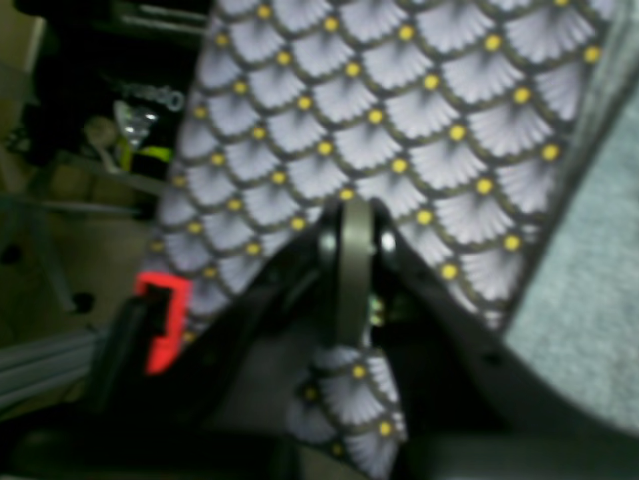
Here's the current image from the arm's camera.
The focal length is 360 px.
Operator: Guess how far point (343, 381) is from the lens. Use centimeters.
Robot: approximately 17.7 centimeters
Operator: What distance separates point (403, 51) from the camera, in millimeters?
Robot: approximately 169 millimeters
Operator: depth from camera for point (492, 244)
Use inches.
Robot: approximately 5.9 inches
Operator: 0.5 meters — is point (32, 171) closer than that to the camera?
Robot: no
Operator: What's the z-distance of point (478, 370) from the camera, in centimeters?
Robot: approximately 6.0 centimeters
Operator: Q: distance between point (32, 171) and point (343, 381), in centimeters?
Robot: approximately 139.8 centimeters
